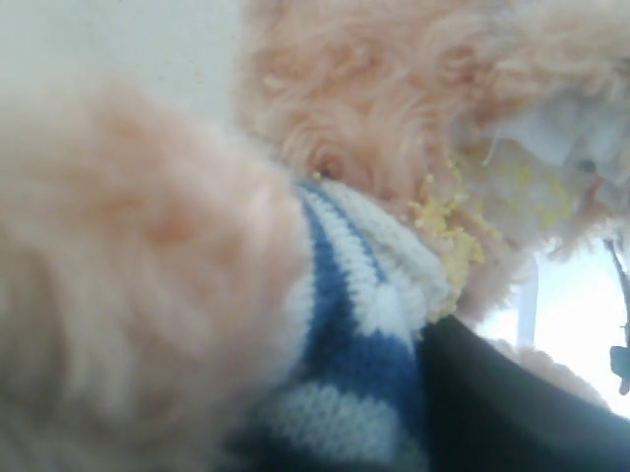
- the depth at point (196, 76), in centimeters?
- 26.6 centimetres or so.
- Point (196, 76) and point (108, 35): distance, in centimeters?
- That's roughly 4.9 centimetres.
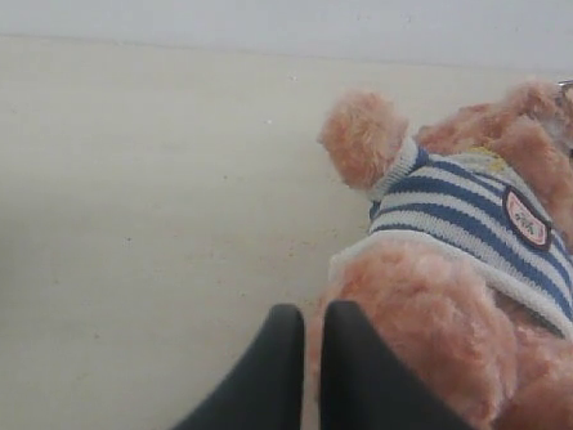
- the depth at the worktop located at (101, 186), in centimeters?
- 46.3 centimetres or so.
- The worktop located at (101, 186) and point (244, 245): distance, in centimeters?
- That's roughly 12.2 centimetres.
